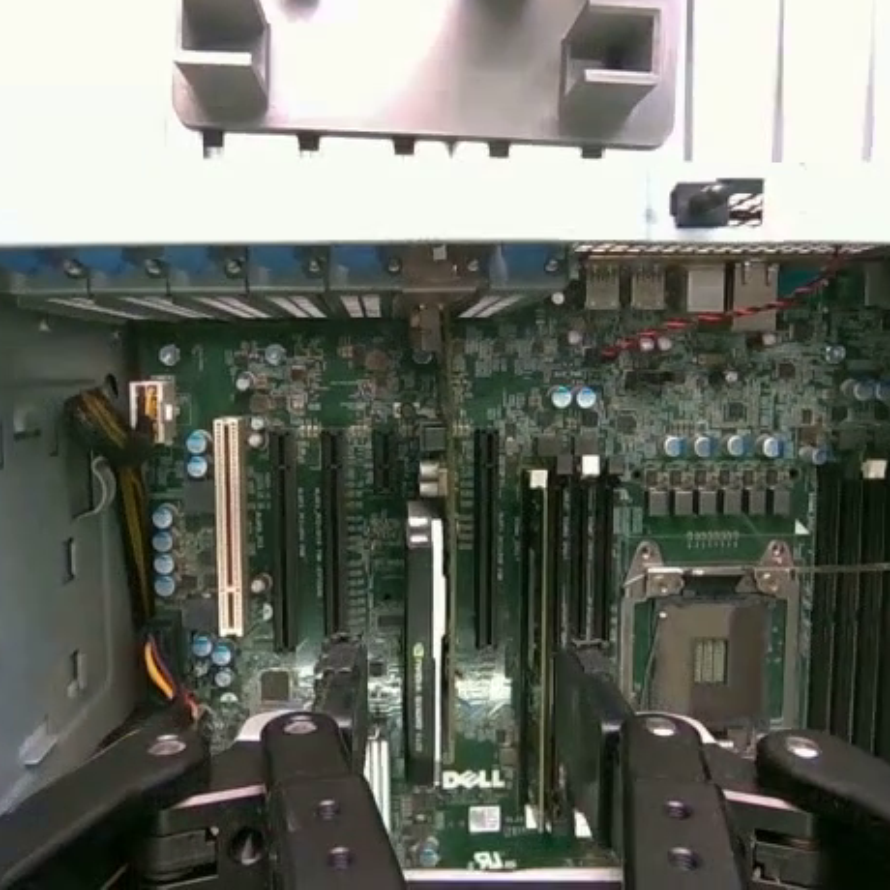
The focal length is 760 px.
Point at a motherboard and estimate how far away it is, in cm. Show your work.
Position in the image: (384, 473)
Edge pixels: (158, 611), (819, 538)
Size in the image = √((819 - 158)² + (611 - 538)²) = 665 px
Actual size ≈ 27.7 cm
Distance from the camera = focal length · actual size / size in the image = 760 · 27.7 / 665 = 31.7 cm
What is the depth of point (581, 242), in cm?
16.1
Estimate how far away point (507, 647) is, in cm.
31.7
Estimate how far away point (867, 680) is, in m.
0.323
